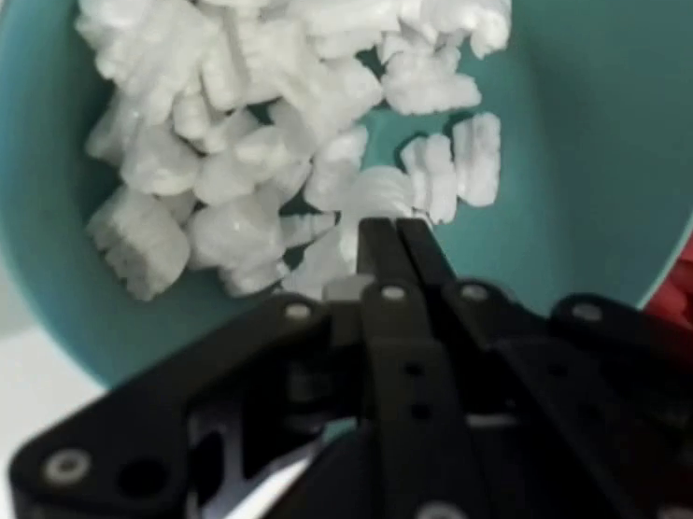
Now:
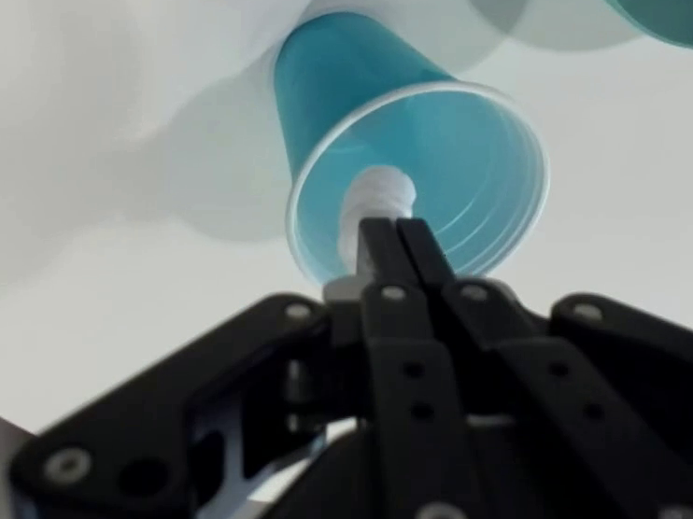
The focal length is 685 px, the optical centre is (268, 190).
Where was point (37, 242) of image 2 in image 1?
out of view
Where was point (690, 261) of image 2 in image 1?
out of view
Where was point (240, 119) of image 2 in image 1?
out of view
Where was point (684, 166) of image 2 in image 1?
out of view
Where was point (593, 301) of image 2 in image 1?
on the gripper
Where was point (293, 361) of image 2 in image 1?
on the gripper
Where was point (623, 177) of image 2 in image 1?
out of view
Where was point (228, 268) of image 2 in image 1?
out of view
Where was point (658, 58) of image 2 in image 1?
hidden
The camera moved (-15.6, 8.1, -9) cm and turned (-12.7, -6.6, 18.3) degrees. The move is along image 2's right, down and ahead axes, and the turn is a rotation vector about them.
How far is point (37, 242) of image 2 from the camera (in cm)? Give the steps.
In image 1: out of view, so can't triangulate
Estimated depth ≈ 35.0 cm
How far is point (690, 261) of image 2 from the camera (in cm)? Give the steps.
In image 1: out of view, so can't triangulate
Estimated depth ≈ 45.3 cm
